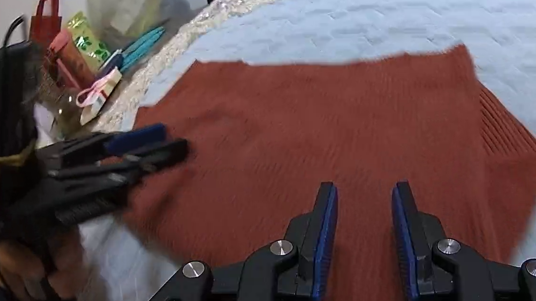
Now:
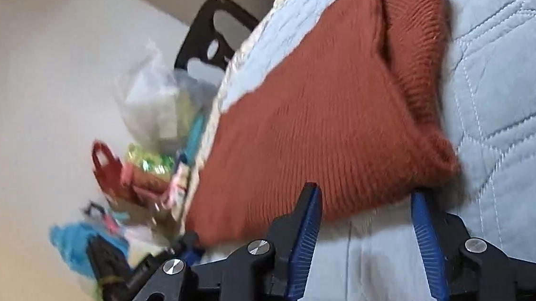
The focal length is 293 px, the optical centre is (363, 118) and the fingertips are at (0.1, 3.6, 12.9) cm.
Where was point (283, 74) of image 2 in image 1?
[309, 82]
